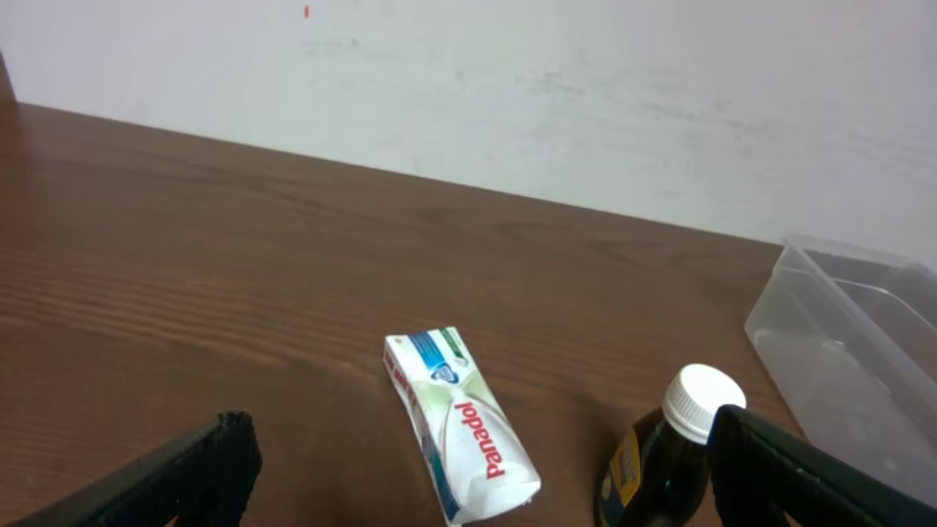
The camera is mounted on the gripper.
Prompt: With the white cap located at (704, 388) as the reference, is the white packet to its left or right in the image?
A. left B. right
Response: A

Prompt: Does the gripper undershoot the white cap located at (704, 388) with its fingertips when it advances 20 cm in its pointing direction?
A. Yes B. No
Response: B

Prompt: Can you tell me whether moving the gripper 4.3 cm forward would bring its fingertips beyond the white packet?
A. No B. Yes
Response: A

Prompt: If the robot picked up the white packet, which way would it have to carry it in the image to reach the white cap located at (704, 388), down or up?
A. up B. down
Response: A

